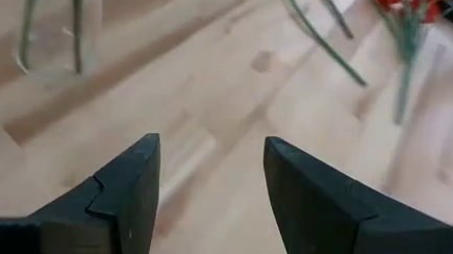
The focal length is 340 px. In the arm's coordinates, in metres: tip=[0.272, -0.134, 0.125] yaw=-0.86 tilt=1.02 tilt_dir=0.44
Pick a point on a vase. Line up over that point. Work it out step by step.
Vase: pixel (57, 35)
Where the gripper would land: (119, 237)
Error right in the image ≈ -0.067 m
Error up in the image ≈ 0.147 m
Image right, in the arm's axes = (cos(yaw), sin(yaw)) = (cos(-0.86), sin(-0.86)) = (0.652, -0.758)
Image up, in the arm's axes = (-sin(yaw), cos(yaw)) = (0.758, 0.652)
Move = error right × image right + error up × image up = -0.067 × (0.652, -0.758) + 0.147 × (0.758, 0.652) = (0.068, 0.147) m
New position = tip + move = (0.272, -0.134) + (0.068, 0.147) = (0.340, 0.013) m
Length of the move = √(0.068² + 0.147²) = 0.162 m
Lined up before the move (within 0.02 m)? 0.162 ≥ 0.02, so no
